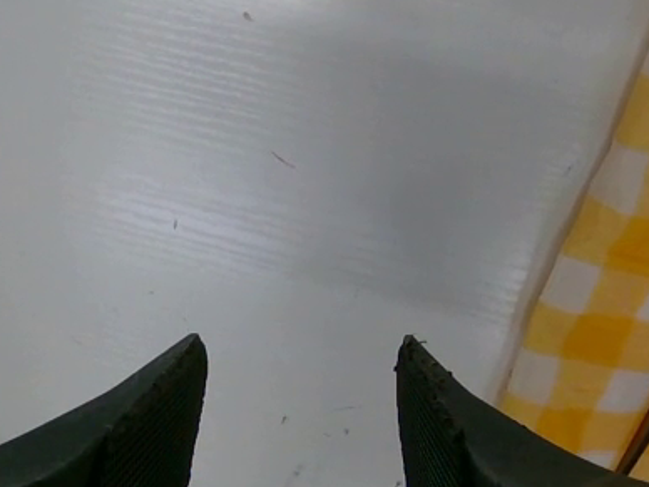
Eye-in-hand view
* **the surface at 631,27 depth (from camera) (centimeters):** 24
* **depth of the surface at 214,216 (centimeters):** 28
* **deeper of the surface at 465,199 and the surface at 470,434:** surface at 465,199
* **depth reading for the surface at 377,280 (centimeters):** 29
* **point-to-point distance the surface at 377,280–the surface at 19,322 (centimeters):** 17
